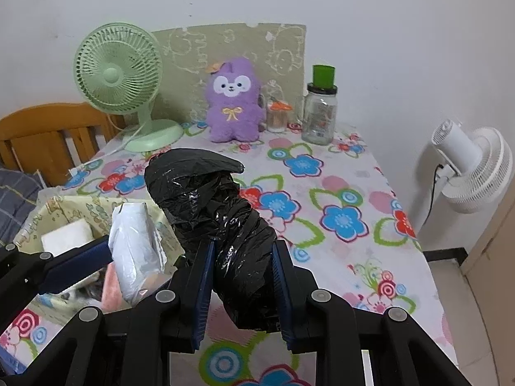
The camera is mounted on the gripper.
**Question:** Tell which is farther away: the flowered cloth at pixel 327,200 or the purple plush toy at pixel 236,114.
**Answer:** the purple plush toy

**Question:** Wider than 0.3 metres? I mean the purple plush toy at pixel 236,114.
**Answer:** no

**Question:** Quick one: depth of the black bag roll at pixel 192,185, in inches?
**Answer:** 4.9 inches

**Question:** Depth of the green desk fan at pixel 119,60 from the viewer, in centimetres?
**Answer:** 43.4 centimetres

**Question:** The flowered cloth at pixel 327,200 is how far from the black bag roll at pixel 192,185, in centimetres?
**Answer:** 34.8 centimetres

